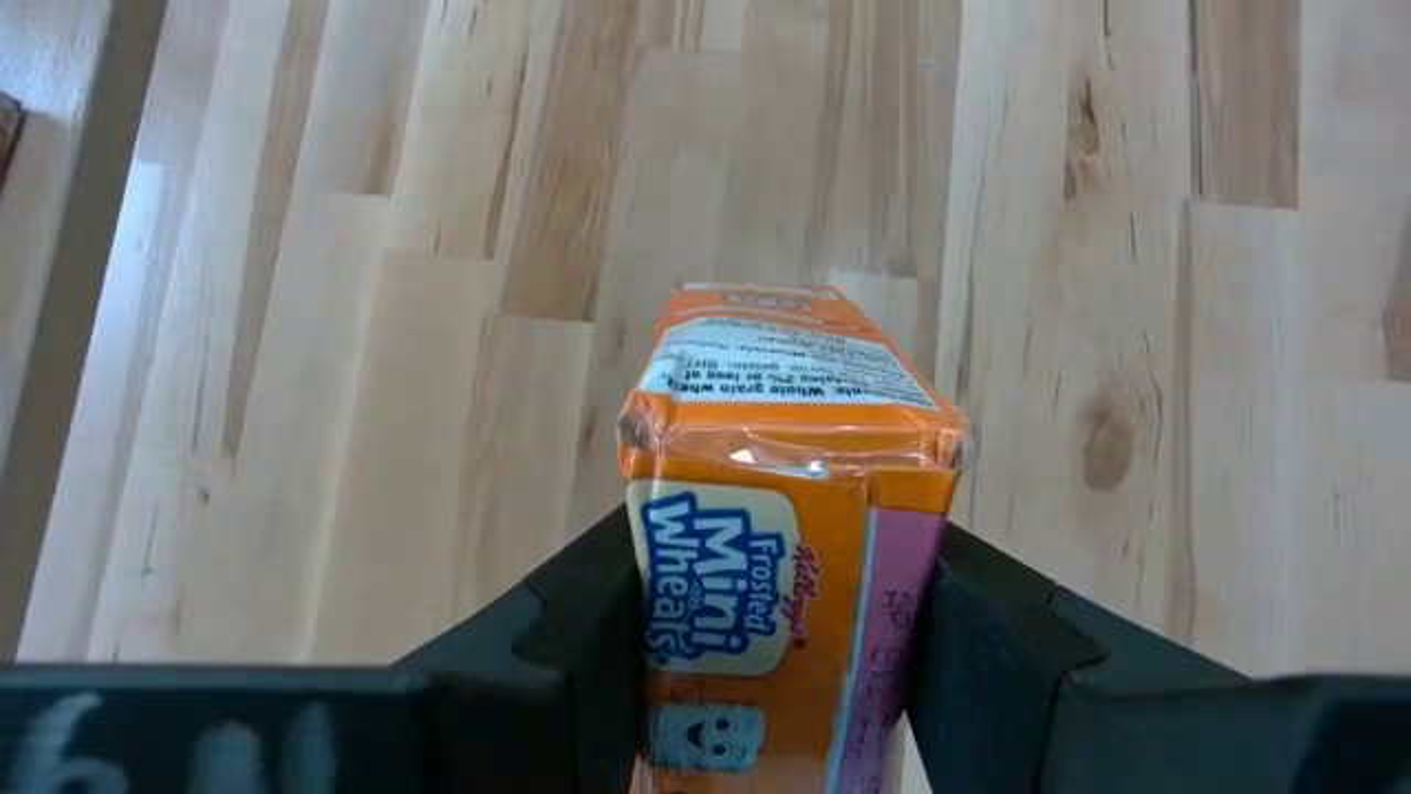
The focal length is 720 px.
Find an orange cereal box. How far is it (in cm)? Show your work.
Pixel: (790, 437)
Opposite edges: (633, 539), (938, 539)
Apparent size = 938 − 633 = 305 px
Actual size ≈ 3.4 cm
Distance from the camera = focal length × actual size ÷ apparent size = 720 × 3.4 ÷ 305 = 8.0 cm
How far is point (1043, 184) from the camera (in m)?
0.279
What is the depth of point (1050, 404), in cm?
26.8
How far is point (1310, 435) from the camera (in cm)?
26.1
